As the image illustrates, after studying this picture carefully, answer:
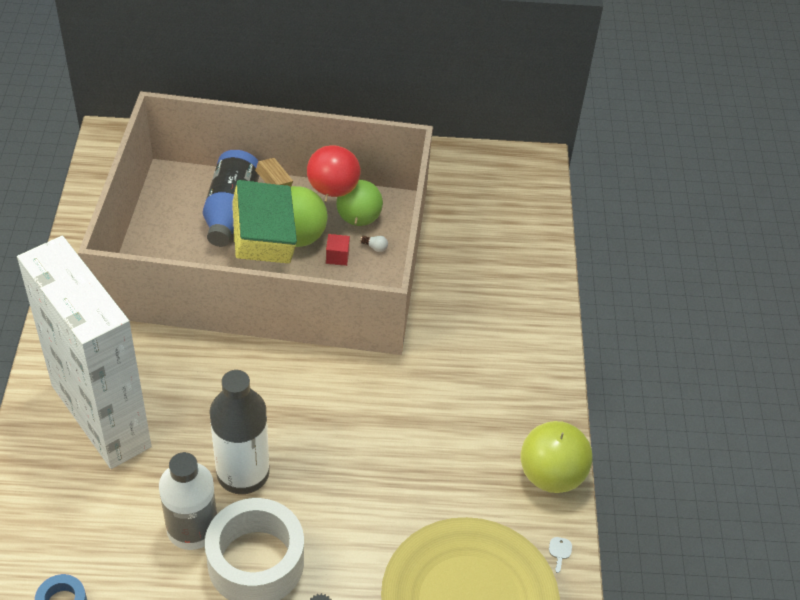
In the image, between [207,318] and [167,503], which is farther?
[207,318]

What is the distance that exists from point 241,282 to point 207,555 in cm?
34.4

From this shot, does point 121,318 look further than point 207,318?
No

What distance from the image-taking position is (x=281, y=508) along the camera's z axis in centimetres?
139.8

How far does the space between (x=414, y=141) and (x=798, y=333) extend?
1272mm

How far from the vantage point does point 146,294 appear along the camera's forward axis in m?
1.57

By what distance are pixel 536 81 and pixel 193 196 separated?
0.51 meters

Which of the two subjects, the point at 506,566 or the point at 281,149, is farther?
the point at 281,149

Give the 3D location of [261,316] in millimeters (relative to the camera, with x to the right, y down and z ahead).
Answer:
(-172, 21, 1579)

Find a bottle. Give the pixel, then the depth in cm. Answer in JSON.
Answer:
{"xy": [239, 435], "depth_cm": 137.0}

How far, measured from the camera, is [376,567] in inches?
55.53

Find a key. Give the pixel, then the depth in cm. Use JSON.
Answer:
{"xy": [560, 550], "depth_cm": 143.3}

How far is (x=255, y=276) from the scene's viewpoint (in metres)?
1.52

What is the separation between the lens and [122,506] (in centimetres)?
144.4

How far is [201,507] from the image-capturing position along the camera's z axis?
1356mm

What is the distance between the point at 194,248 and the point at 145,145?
0.17 m

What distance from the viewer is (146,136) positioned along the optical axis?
175.4 centimetres

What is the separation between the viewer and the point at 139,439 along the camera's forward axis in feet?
4.82

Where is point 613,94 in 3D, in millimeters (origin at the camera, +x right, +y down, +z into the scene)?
(525, -506, 3121)
